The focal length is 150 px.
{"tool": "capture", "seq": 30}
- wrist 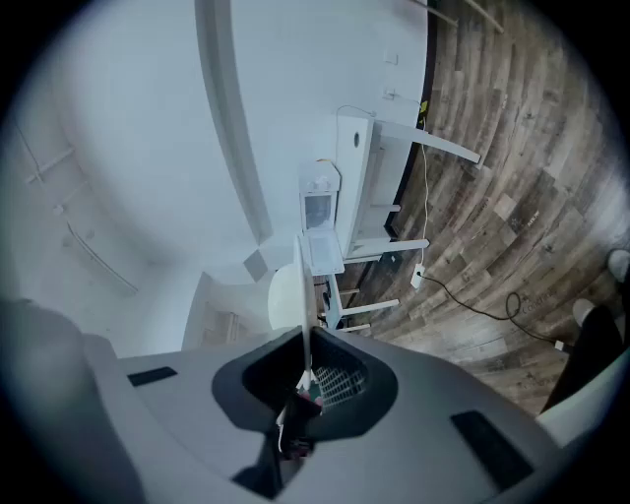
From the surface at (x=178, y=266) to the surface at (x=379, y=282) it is 2.59 meters.
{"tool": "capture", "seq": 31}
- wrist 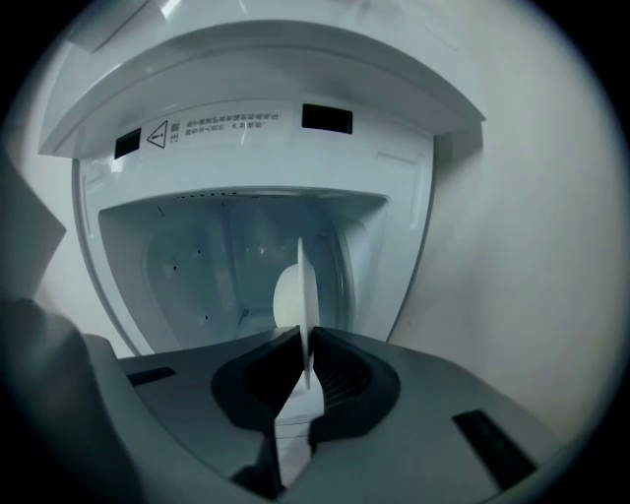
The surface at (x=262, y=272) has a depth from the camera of 0.34 meters.
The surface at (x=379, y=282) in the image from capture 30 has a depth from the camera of 1.97 meters.
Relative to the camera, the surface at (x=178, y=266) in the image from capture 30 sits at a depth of 1.39 meters.
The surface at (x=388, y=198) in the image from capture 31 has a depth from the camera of 0.07 meters.
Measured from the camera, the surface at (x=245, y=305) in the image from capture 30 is 2.65 meters away.
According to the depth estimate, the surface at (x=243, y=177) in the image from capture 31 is 0.05 meters from the camera.
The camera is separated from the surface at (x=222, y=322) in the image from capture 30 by 2.92 meters.
